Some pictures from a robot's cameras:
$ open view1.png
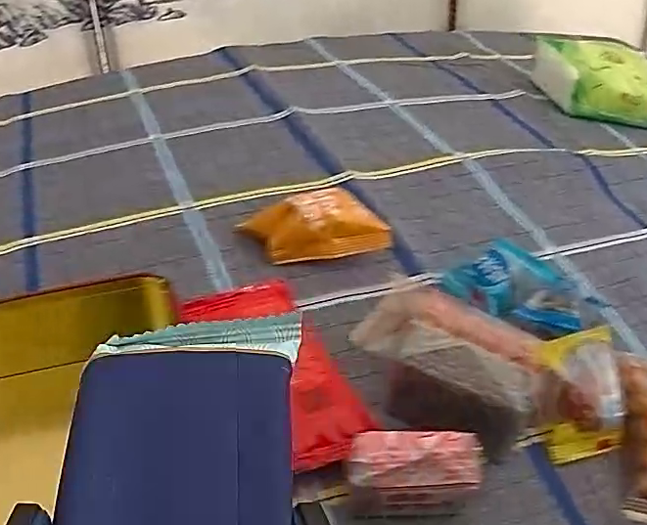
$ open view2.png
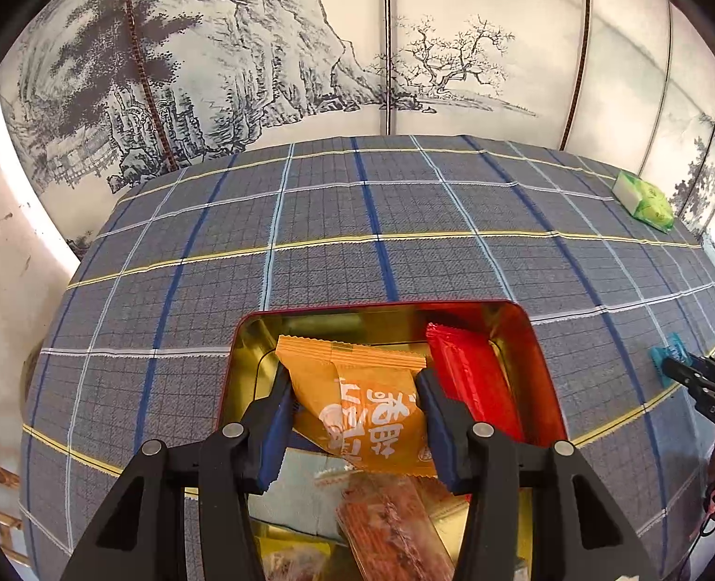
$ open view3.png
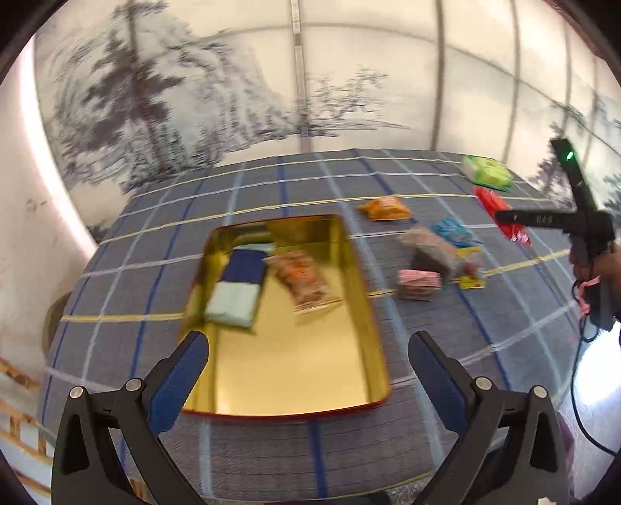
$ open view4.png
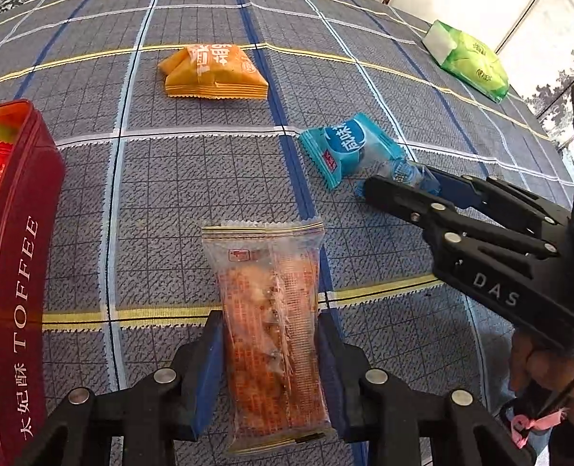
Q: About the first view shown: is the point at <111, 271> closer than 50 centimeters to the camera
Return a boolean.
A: true
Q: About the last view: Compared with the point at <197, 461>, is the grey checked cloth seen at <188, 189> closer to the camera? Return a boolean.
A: false
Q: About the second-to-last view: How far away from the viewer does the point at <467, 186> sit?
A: The point at <467, 186> is at a depth of 47.7 centimeters.
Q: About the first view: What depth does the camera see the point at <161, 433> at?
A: Judging by eye, the point at <161, 433> is 11.1 centimeters from the camera.
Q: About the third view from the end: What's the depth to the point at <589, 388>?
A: The depth of the point at <589, 388> is 16.4 centimeters.
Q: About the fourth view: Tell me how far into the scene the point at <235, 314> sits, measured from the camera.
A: Judging by eye, the point at <235, 314> is 11.3 centimeters from the camera.
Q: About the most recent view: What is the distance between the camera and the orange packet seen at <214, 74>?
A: The camera sees the orange packet seen at <214, 74> at a depth of 16.0 centimeters.
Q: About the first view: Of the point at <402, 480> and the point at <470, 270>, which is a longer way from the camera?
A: Seen from the camera, of the point at <402, 480> and the point at <470, 270> the further one is the point at <470, 270>.
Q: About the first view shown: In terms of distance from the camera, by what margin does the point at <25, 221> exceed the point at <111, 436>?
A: The depth of the point at <25, 221> minus the depth of the point at <111, 436> comes out to 25.9 centimeters.
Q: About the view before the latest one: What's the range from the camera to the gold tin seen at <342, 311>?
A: From the lens, the gold tin seen at <342, 311> is about 26.3 centimeters away.
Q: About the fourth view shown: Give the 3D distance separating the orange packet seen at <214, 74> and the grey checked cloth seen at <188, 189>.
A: The direct distance between the orange packet seen at <214, 74> and the grey checked cloth seen at <188, 189> works out to 7.6 centimeters.
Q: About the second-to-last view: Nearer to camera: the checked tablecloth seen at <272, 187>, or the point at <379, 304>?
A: The nearer to the camera, of the checked tablecloth seen at <272, 187> and the point at <379, 304>, is the point at <379, 304>.
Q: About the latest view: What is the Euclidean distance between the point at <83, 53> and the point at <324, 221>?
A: Straight-line distance, the point at <83, 53> to the point at <324, 221>: 25.4 centimeters.
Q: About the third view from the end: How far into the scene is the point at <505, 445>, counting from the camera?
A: Relative to the camera, the point at <505, 445> sits at a depth of 6.2 centimeters.
